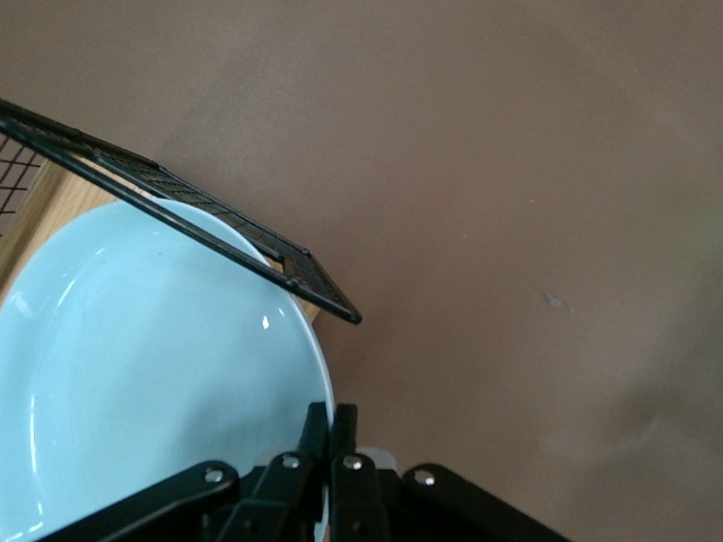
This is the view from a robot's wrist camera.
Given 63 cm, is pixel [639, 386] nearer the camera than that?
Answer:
yes
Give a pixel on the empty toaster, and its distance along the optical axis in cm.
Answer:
no empty toaster in view
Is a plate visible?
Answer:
yes
